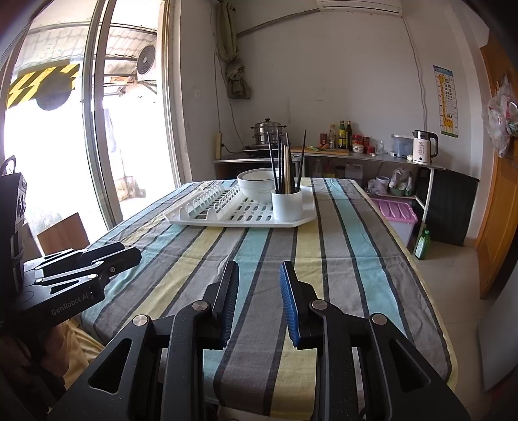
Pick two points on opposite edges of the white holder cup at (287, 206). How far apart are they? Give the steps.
Real size ≈ 6.3 cm
Edges: (272, 206), (302, 206)
Size in the image = 302 − 272 = 30 px
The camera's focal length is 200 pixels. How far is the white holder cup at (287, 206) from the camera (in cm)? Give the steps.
Distance = focal length × real size ÷ size in the image = 200 × 6.3 ÷ 30 = 42.0 cm
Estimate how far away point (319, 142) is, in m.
1.649
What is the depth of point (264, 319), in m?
0.217
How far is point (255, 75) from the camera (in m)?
1.590
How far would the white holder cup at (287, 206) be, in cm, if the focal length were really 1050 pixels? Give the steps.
Distance = focal length × real size ÷ size in the image = 1050 × 6.3 ÷ 30 = 220.5 cm
